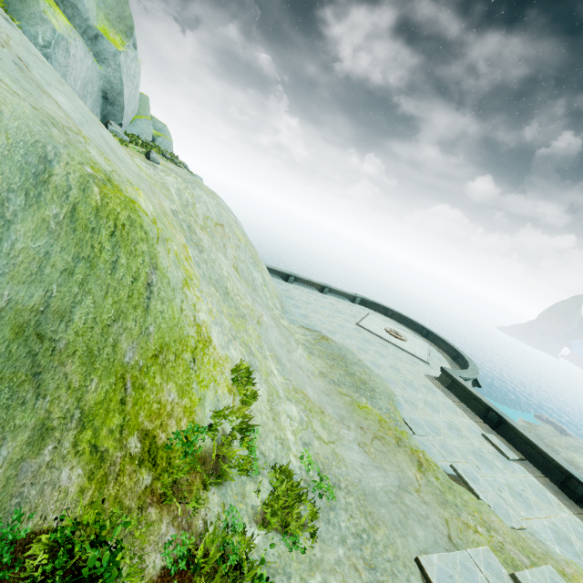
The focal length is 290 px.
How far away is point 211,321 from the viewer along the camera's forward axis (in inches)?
240

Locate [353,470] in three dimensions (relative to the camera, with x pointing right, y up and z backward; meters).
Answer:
(1.62, -4.63, -7.55)

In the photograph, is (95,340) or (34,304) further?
(95,340)

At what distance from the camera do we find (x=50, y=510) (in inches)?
133

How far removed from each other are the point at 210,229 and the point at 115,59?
32.2ft

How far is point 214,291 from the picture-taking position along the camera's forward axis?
7.42m

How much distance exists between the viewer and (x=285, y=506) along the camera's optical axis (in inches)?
223

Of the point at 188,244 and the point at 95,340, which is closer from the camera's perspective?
the point at 95,340

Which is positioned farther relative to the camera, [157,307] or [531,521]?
[531,521]

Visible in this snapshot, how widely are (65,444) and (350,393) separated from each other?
9342mm

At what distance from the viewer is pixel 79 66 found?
40.0 ft

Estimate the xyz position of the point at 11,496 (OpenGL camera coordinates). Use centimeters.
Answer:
(-309, -226, -322)

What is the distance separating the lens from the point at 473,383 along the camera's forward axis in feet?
66.1

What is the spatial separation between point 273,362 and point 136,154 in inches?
425

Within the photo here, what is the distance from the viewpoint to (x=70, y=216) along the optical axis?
377 centimetres

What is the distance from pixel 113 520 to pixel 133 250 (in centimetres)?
345

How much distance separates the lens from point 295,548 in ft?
16.5

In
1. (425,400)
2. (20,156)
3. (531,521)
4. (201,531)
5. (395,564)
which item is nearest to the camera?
(20,156)

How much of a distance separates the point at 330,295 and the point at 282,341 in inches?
659

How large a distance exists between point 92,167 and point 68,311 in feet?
6.89

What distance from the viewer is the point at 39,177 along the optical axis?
3561 millimetres

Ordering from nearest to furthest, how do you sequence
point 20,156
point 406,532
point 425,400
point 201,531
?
point 20,156 < point 201,531 < point 406,532 < point 425,400

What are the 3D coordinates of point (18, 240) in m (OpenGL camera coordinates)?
(-3.26, 0.61, -3.48)
